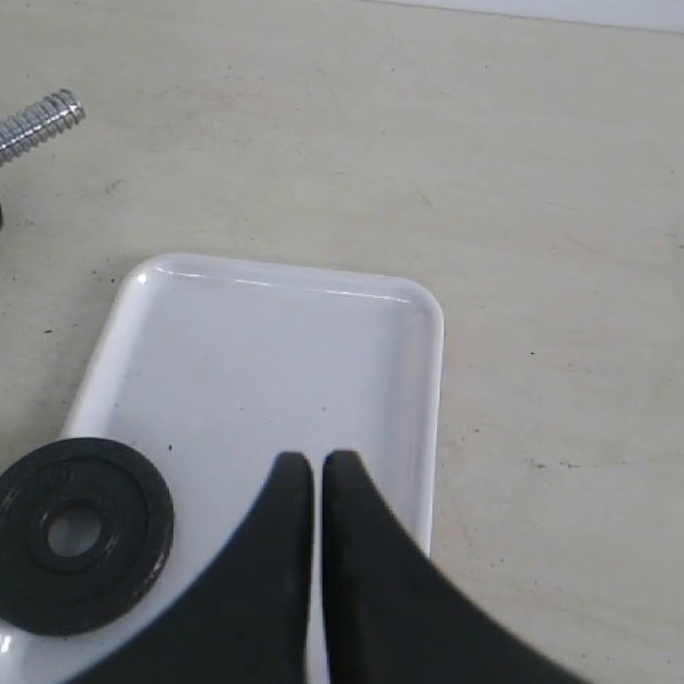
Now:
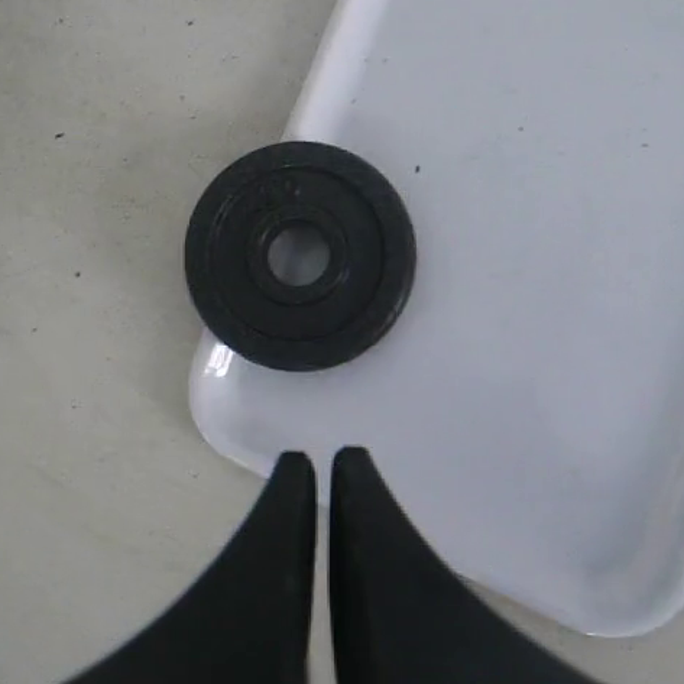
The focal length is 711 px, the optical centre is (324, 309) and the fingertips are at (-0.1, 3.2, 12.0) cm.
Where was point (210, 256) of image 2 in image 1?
out of view
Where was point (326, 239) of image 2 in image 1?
[97, 511]
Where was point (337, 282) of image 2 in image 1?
[109, 545]
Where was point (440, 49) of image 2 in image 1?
[178, 362]
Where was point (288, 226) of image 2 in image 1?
[65, 507]
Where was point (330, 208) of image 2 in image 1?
[100, 485]
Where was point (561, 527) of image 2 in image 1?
out of view
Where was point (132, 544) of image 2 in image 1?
out of view
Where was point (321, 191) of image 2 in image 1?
[92, 474]
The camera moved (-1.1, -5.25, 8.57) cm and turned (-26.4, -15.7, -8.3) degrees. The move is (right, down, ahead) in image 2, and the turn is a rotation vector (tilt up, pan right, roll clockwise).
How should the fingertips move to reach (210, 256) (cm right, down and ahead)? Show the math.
Match in image 1: out of view, so can't triangulate
Depth by eye ≈ 28.8 cm
Right of the camera = (x − centre x) × depth / focal length = (210 − 324) × 28.8 / 711 = -4.6 cm
Down from the camera = (y − centre y) × depth / focal length = (256 − 309) × 28.8 / 711 = -2.1 cm
From the fingertips = (right, down, depth) − fingertips = (-4.6, -2.1, 28.8) − (-0.1, 3.2, 12.0) = (-4.5, -5.3, 16.8) cm
Would the fingertips close on that exact spot? no
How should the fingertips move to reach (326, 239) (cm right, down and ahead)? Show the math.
Match in image 1: (97, 511)
Lens distortion: small
Without the rotation = (97, 511) rotated by (26.4, 15.7, 8.3) degrees = (302, 155)
Shift in y = 155 − 239 = -84 px
Pixels from centre = 155 − 309 = -154 px
Depth = (focal length × move down − pixels from centre × move ahead) / shift = (711 × (-5.25) − (-154) × 8.57) / (-84) = (-3732.75 − (-1319.78)) / (-84) = -2412.97 / (-84) = 28.7 cm
Right of the camera = (x − centre x) × depth / focal length = (326 − 324) × 28.7 / 711 = 0.1 cm
Down from the camera = (y − centre y) × depth / focal length = (239 − 309) × 28.7 / 711 = -2.8 cm
From the fingertips = (right, down, depth) − fingertips = (0.1, -2.8, 28.7) − (-0.1, 3.2, 12.0) = (0.2, -6.0, 16.7) cm
Would the fingertips close on that exact spot? no
